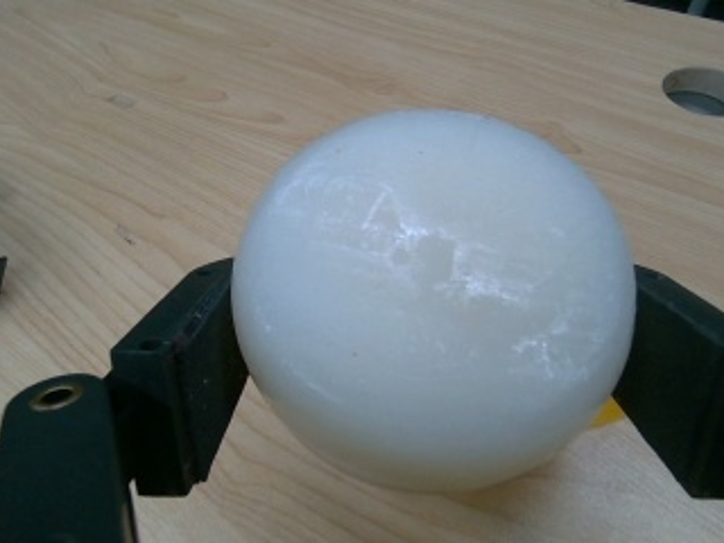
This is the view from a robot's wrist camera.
Find the white ball. Give the pixel, then the depth in centimeters. Write 'NOT_FOUND' for anything that's not in the picture. Answer: (428, 297), 7 centimetres
The spot at (648, 383) is it farther from camera than the spot at (73, 175)? True or false? Answer: false
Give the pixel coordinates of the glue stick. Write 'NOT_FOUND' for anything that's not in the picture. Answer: NOT_FOUND
